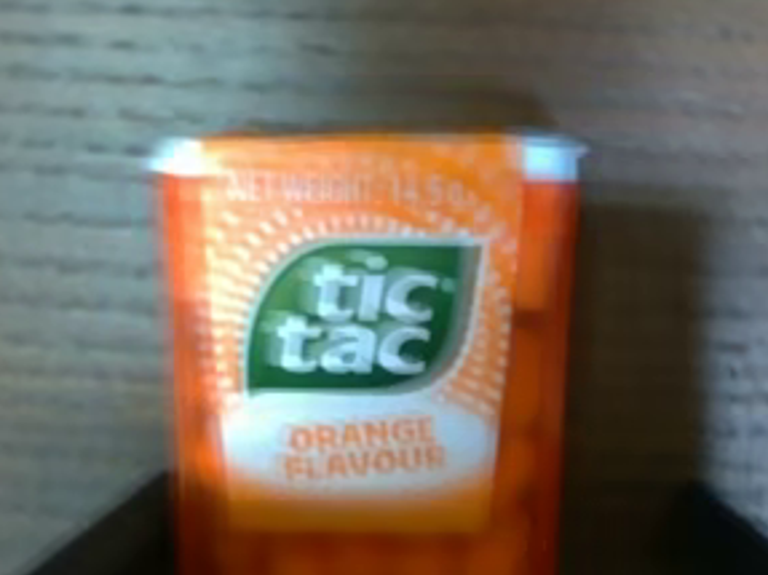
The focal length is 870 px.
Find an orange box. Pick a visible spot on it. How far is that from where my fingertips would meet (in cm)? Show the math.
Where the fingertips would meet: pixel (414, 534), depth ≈ 9.6 cm
Orange box: pixel (367, 250), depth ≈ 7.7 cm
Forward = object depth - fingertip depth = 7.7 - 9.6 = -1.9 cm
Right of the fingertips ≈ -0.4 cm
Down from the fingertips ≈ -3.3 cm
Total distance = sqrt(forward^2 + right^2 + down^2) = sqrt((-1.9)^2 + (-0.4)^2 + (-3.3)^2) = 3.8 cm
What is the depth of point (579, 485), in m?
0.099
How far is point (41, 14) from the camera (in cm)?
9.2
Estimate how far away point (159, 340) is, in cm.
9.7
